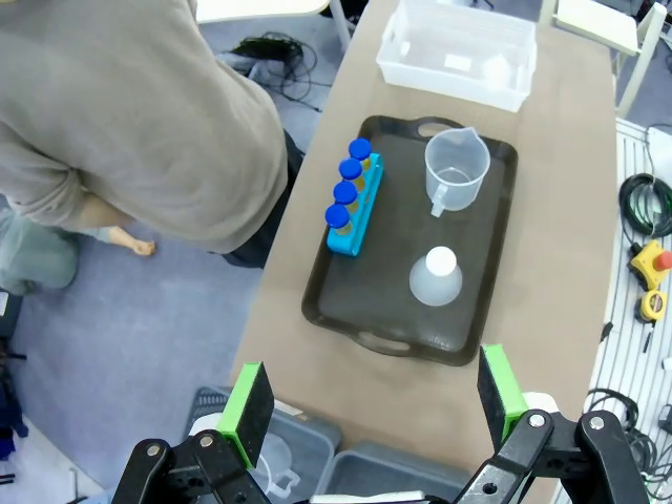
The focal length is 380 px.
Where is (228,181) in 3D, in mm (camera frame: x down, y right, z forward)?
(-133, -191, 634)

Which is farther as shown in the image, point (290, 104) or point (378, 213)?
point (290, 104)

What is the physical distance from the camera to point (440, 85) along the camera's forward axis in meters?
0.66

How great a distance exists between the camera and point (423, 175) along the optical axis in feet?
2.14

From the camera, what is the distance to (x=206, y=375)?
5.273 ft

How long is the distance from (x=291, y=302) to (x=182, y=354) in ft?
4.13

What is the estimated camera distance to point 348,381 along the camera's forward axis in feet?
1.96

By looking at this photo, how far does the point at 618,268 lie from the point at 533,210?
29.2 centimetres

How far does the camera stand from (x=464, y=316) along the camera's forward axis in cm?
58.1

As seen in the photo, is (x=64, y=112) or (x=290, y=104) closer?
(x=64, y=112)

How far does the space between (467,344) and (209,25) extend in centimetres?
259.0

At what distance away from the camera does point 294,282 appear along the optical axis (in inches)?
25.78

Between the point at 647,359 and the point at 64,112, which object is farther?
the point at 647,359

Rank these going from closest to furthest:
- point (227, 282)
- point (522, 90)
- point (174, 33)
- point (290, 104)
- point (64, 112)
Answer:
point (64, 112) → point (174, 33) → point (522, 90) → point (227, 282) → point (290, 104)

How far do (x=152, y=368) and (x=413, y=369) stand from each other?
154.3 centimetres

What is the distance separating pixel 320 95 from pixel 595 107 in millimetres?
1454

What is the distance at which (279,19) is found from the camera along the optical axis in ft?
6.70

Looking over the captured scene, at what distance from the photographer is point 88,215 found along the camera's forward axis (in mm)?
541

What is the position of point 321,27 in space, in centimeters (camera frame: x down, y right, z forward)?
(-134.2, -9.9, 194.7)

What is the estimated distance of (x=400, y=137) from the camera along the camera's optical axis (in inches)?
26.71

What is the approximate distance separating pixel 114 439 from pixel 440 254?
1.99 metres

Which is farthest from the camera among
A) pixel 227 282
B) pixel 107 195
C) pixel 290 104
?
pixel 290 104

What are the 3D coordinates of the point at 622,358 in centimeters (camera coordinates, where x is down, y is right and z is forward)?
(20.9, 58.9, 62.0)
